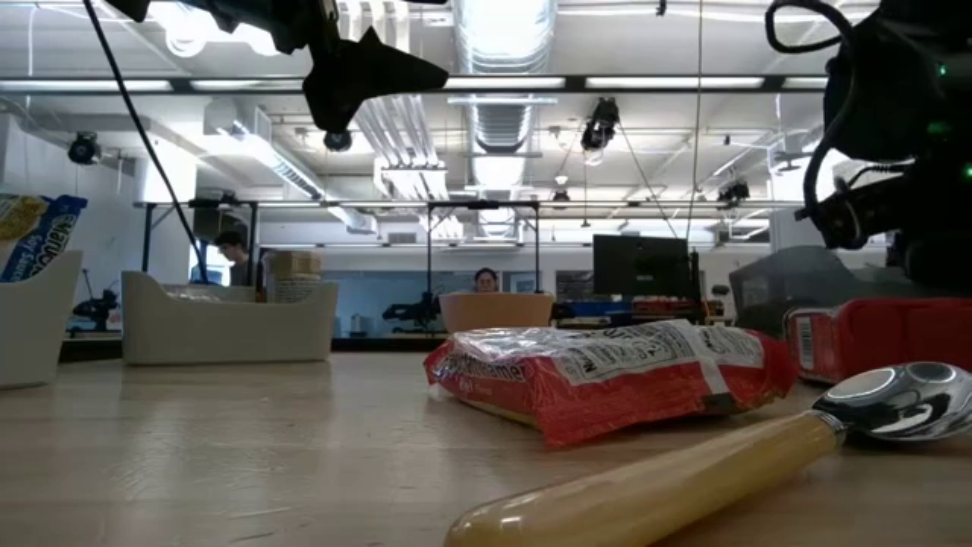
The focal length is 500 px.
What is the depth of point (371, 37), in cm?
34.0
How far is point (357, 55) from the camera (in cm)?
33.2
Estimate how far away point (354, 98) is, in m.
0.331
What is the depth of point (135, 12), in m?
0.320
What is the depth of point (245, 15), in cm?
29.7
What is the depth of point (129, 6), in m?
0.315
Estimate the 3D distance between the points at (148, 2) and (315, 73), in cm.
11.7
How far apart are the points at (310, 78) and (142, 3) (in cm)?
11.1
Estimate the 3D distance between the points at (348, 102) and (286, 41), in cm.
5.1
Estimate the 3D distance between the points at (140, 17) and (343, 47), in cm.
13.2
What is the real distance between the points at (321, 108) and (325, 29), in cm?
5.2
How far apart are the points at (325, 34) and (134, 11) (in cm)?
12.4
